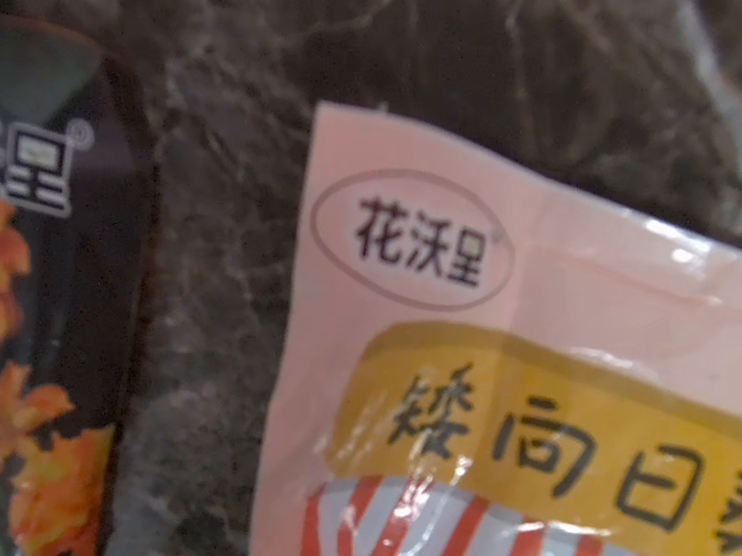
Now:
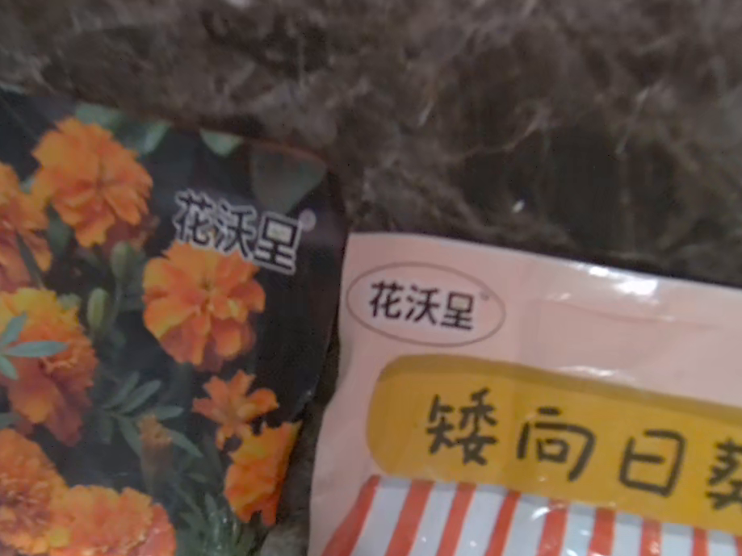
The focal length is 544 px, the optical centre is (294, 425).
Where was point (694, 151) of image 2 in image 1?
[606, 22]
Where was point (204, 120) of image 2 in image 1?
out of view
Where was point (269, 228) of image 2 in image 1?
[21, 148]
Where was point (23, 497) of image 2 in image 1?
out of view
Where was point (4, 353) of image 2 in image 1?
out of view
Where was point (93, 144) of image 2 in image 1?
out of view
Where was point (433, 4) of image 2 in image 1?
out of view
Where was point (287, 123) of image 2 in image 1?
out of view
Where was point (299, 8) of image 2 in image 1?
out of view
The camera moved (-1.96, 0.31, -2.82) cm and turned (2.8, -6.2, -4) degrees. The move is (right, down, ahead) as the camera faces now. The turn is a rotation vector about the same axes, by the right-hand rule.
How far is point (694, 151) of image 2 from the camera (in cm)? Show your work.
In image 1: (606, 22)
Lens distortion: small, but non-square pixels can throw off triangulation
Depth ~ 9.5 cm
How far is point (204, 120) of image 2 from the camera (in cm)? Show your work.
In image 1: out of view, so can't triangulate
Depth ~ 10.6 cm
